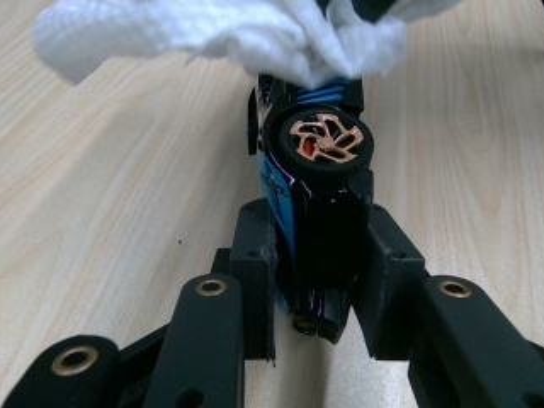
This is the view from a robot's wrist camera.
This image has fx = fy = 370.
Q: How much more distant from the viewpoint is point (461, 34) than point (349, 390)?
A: 13.6 cm
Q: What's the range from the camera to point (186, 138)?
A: 17.5 cm
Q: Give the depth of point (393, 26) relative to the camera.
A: 9.0 cm
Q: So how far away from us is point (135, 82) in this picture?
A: 20.0 cm
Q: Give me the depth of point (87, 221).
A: 14.5 cm
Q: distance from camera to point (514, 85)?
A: 21.4 cm
